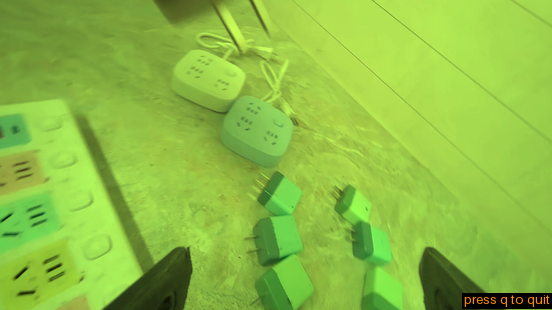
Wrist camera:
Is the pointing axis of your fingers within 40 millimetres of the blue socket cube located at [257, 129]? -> No
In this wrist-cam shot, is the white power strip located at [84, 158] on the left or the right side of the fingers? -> Left
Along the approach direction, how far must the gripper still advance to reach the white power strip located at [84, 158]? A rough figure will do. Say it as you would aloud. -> One hundred twenty-four millimetres
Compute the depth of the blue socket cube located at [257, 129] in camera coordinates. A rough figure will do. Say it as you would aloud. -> Three hundred forty-one millimetres
